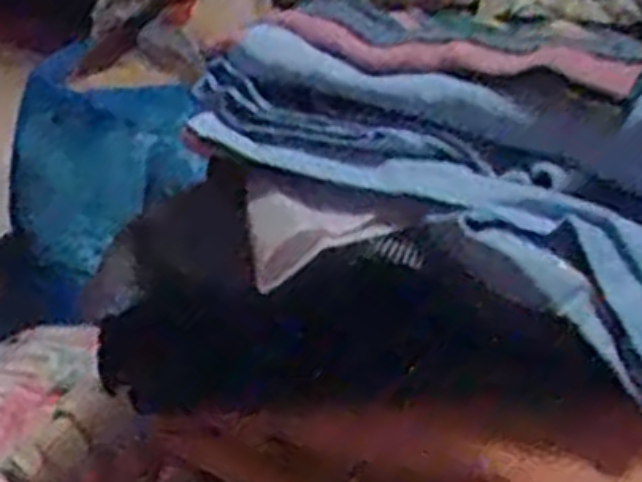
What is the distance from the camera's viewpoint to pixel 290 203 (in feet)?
1.659

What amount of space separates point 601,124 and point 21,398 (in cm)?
57.4

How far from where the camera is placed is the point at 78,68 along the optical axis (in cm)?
152.2

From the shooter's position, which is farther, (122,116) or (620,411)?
(122,116)

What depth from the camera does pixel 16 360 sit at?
97.7 cm

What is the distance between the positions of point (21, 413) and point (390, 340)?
442mm

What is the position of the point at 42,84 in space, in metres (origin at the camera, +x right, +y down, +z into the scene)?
(-0.379, -0.212, 1.515)

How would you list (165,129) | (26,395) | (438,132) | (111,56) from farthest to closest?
(111,56)
(165,129)
(26,395)
(438,132)

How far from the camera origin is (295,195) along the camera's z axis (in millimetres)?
506

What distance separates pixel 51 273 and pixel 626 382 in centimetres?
119.4

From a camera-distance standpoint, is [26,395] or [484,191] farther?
[26,395]

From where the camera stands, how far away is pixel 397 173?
49.3cm

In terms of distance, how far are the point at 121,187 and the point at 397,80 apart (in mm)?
882

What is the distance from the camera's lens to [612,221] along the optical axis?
0.480 meters

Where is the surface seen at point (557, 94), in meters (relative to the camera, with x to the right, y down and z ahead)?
(0.106, -0.066, 0.486)

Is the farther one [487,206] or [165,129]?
[165,129]

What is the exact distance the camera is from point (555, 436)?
0.486 m

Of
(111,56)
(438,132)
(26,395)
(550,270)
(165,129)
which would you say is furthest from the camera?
(111,56)

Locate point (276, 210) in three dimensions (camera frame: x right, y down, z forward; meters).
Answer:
(-0.020, -0.014, 0.507)

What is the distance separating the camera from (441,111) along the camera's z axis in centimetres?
50.9

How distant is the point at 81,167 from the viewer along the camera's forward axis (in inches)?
55.52

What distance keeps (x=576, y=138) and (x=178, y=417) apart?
26.6 centimetres

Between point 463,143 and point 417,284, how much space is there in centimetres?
7.1
